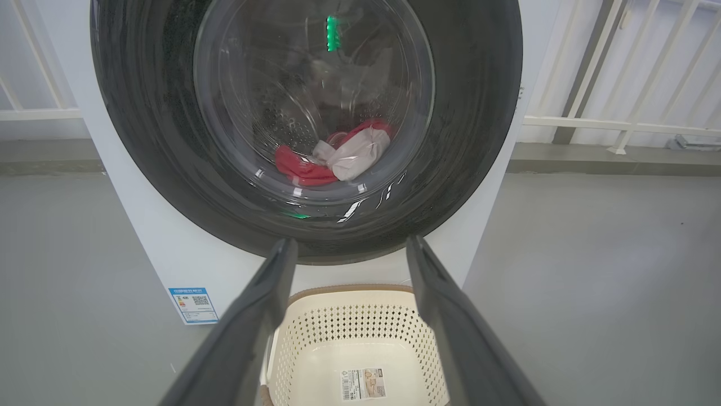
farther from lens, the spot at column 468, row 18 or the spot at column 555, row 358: The spot at column 555, row 358
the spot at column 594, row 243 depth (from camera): 96.7cm
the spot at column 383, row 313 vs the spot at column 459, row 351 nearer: The spot at column 459, row 351
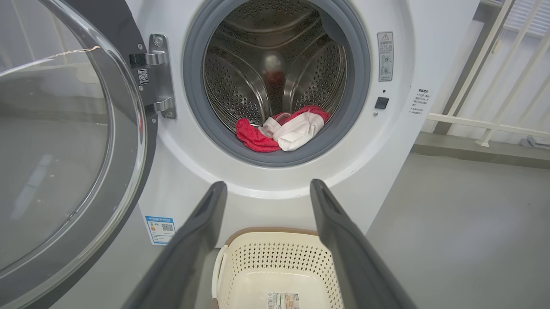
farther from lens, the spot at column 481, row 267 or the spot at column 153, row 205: The spot at column 481, row 267
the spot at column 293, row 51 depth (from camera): 69.0cm
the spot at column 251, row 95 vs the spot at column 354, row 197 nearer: The spot at column 354, row 197
